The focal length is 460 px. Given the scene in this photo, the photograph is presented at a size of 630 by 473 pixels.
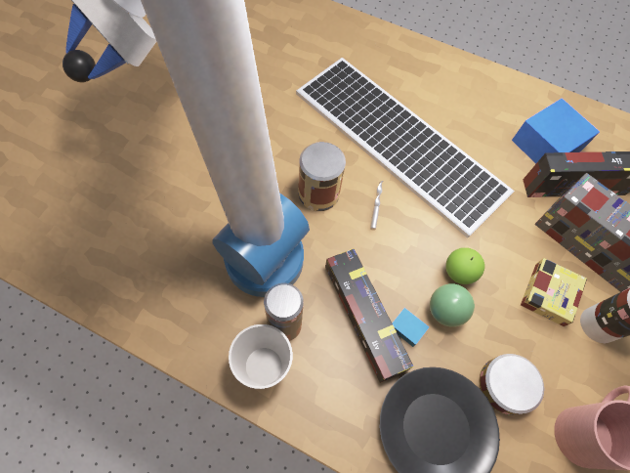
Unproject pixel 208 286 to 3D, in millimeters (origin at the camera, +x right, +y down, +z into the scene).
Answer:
(-175, 83, 758)

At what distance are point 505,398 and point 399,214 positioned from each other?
33.8cm

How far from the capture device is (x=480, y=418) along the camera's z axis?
26.85 inches

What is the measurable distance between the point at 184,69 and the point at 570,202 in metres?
0.63

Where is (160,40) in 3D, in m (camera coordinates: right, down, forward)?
(-0.120, -0.152, 0.360)

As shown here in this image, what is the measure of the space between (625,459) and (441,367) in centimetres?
26.0

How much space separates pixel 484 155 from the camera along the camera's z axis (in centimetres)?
89.4

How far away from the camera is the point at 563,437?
0.67 m

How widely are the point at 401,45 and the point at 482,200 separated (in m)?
0.40

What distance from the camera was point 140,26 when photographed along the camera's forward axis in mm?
590

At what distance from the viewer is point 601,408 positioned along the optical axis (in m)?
0.61

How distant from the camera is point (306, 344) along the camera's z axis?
72.6cm

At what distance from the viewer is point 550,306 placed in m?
0.74

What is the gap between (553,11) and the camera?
7.589ft

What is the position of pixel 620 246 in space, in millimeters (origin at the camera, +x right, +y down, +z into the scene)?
(468, 16, 729)

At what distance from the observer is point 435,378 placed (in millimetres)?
701
